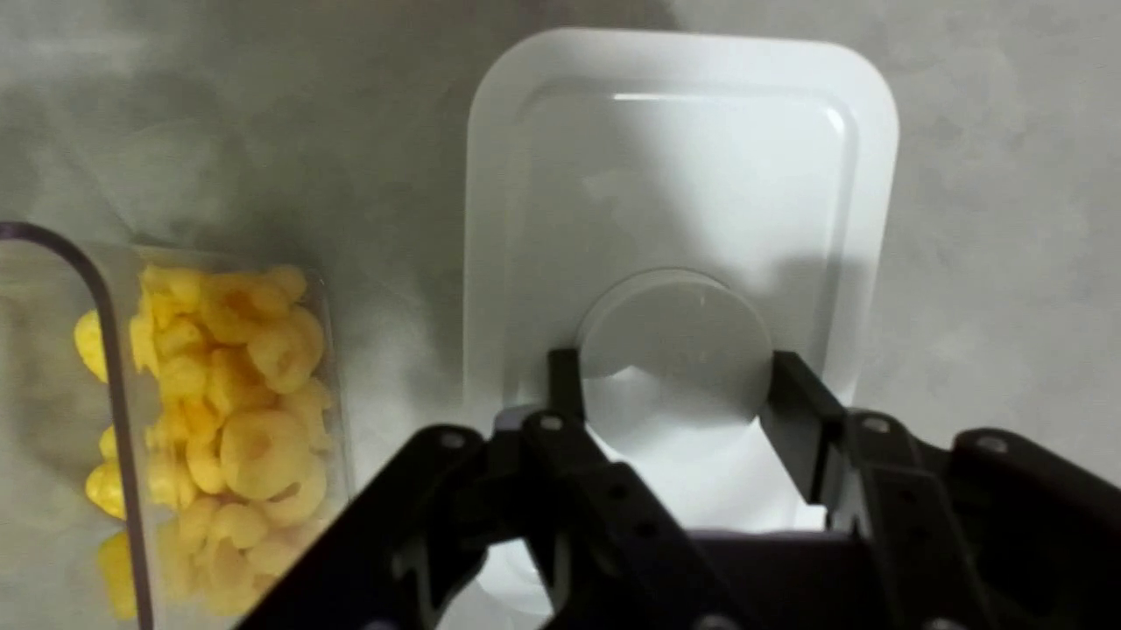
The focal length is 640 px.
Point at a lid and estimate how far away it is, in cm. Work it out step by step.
Position in the image: (679, 151)
Edges: (465, 265), (870, 293)
Span in pixels = √((870 − 465)² + (293 − 265)²) = 406 px
Real span ≈ 10.6 cm
Depth = focal length × real span ÷ span in pixels = 640 × 10.6 ÷ 406 = 16.7 cm
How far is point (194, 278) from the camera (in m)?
0.239
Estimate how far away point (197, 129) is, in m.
0.288
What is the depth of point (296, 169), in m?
0.290
